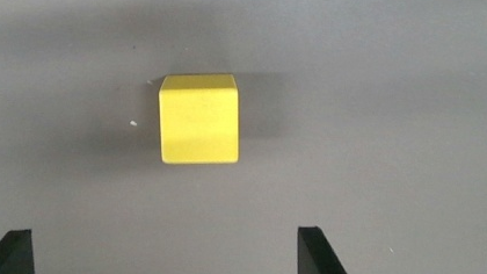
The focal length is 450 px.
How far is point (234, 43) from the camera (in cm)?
32.4
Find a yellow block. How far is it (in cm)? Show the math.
Pixel: (200, 119)
Endpoints: (159, 120), (239, 118)
Apparent span = √((239 - 159)² + (120 - 118)²) = 80 px
Actual span ≈ 5.1 cm
Distance from the camera = focal length × actual span / apparent span = 450 × 5.1 / 80 = 28.7 cm
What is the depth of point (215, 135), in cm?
28.8
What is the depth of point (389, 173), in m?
0.340
